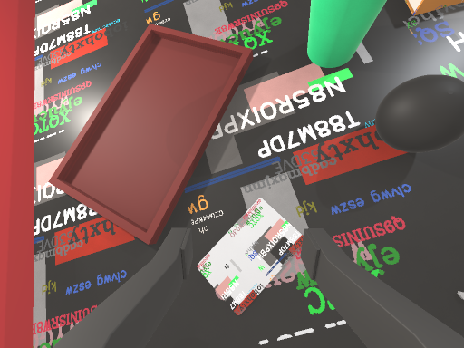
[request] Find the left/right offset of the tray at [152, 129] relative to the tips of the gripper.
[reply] Probably 9.6 centimeters left.
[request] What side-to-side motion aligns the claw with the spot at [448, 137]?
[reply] 13.6 centimeters right, more or less.
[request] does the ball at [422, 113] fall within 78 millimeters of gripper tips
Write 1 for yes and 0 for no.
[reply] 0
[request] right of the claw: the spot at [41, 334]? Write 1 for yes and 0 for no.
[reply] 0
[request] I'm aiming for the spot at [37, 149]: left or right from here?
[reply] From what I can see, left.
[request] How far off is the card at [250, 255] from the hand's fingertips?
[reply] My estimate: 7.4 centimeters.
